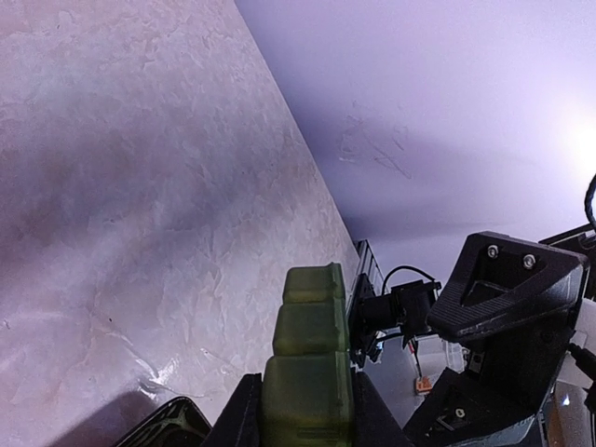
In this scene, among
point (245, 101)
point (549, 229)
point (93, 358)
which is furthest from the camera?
point (549, 229)

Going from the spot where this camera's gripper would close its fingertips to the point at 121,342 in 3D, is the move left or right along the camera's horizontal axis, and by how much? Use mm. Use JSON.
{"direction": "left", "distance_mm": 121}

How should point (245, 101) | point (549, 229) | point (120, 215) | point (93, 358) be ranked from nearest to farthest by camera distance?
point (93, 358) < point (120, 215) < point (245, 101) < point (549, 229)

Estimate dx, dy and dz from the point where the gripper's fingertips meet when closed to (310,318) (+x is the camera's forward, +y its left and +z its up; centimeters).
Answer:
(0.8, -0.2, 2.1)

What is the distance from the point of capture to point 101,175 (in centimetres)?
21.3

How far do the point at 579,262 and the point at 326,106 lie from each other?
581mm

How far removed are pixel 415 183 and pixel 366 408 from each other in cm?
64.7

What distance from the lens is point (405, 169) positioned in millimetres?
654

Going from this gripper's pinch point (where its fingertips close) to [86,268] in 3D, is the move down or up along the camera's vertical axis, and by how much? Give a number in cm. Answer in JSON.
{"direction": "up", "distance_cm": 2.1}

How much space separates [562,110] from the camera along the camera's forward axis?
487 millimetres

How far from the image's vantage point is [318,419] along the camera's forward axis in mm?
69

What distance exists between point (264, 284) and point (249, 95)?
27.5cm

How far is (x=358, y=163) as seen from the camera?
0.67 meters

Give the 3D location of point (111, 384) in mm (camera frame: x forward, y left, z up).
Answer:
(172, 122, -104)

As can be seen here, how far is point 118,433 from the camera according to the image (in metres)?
0.16

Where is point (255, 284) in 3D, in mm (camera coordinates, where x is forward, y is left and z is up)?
(346, 47, -64)

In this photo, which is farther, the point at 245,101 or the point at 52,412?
the point at 245,101

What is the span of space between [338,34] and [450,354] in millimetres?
855

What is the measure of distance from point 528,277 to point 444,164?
1.796 feet

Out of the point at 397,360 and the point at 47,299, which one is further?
the point at 397,360

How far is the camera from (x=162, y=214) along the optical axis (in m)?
0.26

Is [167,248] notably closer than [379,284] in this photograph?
Yes

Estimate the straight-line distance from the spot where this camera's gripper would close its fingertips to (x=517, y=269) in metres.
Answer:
0.12

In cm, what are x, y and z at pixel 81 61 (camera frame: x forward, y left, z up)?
(21.0, 18.2, 13.6)

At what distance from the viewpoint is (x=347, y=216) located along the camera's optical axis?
2.423ft

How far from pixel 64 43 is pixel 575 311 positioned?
1.308 ft

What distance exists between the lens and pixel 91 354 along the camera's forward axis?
16.8 centimetres
